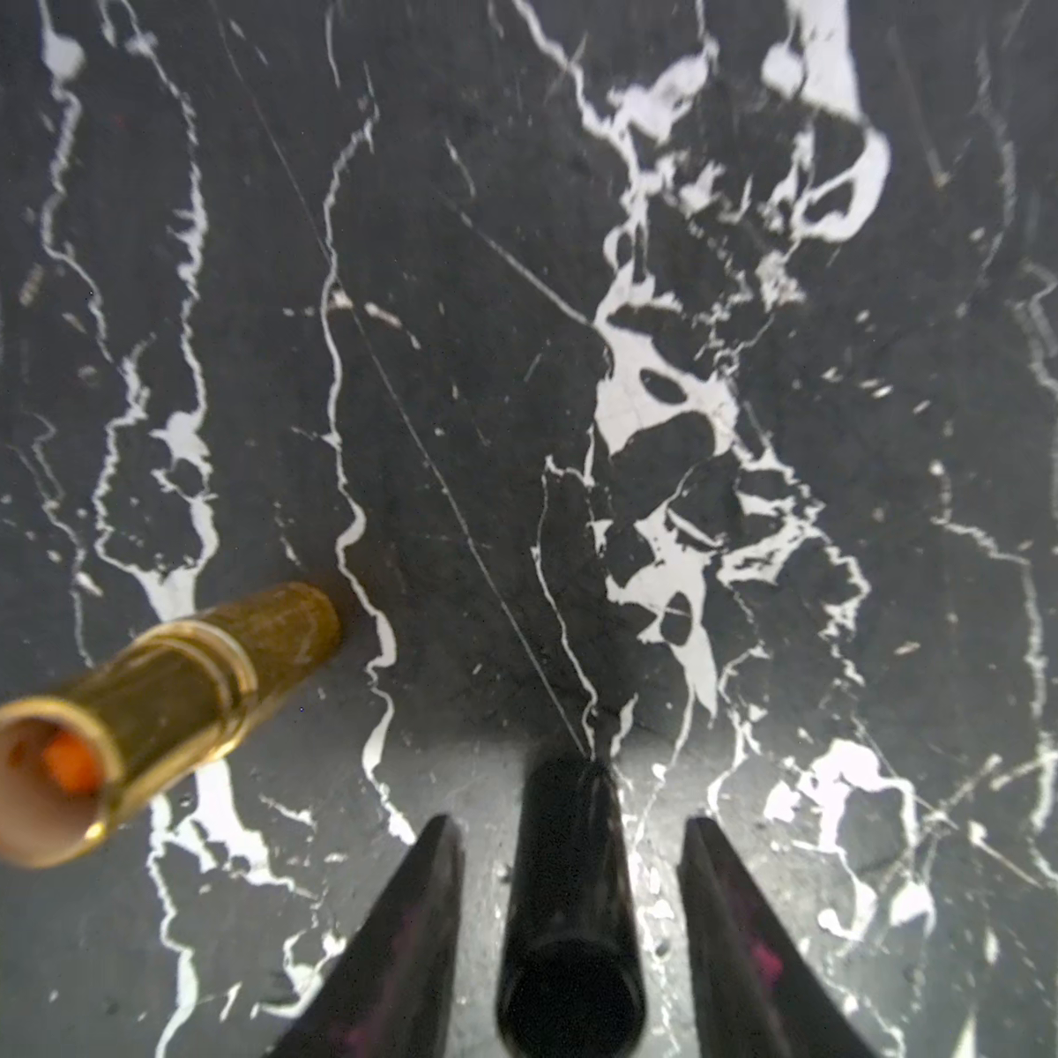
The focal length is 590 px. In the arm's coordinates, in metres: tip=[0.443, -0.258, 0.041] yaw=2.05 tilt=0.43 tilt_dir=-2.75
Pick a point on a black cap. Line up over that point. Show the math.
Black cap: at (570, 908)
Where the gripper would land: (578, 851)
Gap right in the picture ≈ -0.002 m
Gap up in the picture ≈ 0.001 m
Picture right, in the arm's axes = (cos(yaw), sin(yaw)) = (cos(2.05), sin(2.05)) = (-0.461, 0.887)
Picture up, in the arm's axes = (-sin(yaw), cos(yaw)) = (-0.887, -0.461)
Move = gap right · picture right + gap up · picture up = -0.002 · (-0.461, 0.887) + 0.001 · (-0.887, -0.461) = (0.000, -0.002) m
New position = tip + move = (0.443, -0.258) + (0.000, -0.002) = (0.443, -0.260) m
Length of the move = √(0.000² + (-0.002)²) = 0.002 m
Lined up to begin with (within 0.02 m)? 0.002 < 0.02, so yes
